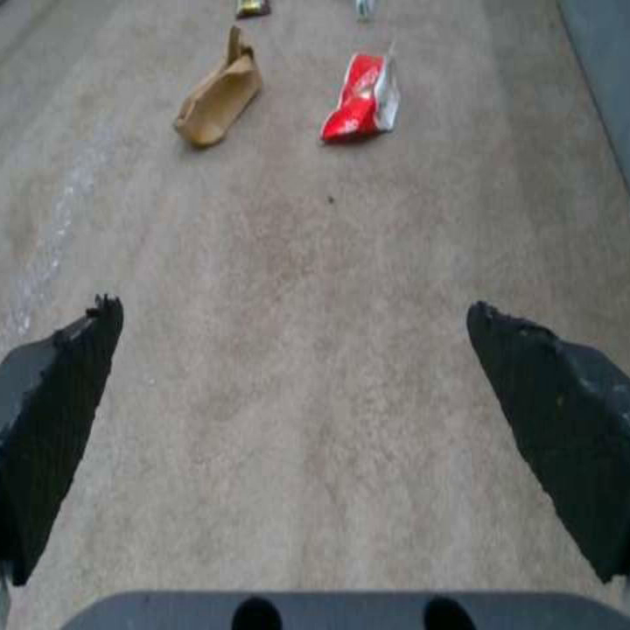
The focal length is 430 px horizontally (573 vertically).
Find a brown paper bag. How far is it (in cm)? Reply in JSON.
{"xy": [225, 93], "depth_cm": 65.3}
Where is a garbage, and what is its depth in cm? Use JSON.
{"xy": [367, 103], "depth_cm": 59.4}
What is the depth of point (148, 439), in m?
0.41
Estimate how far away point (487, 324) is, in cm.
11.6
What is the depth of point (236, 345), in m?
0.46
